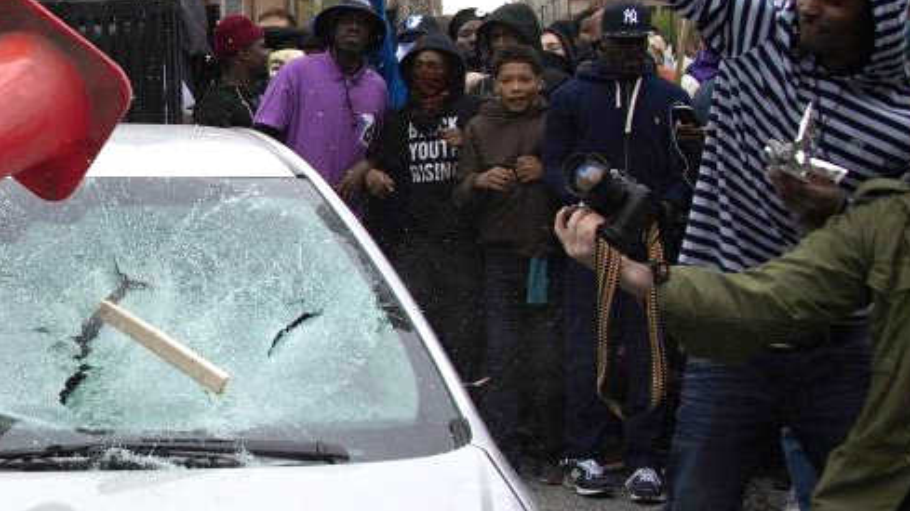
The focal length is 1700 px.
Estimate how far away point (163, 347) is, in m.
3.049
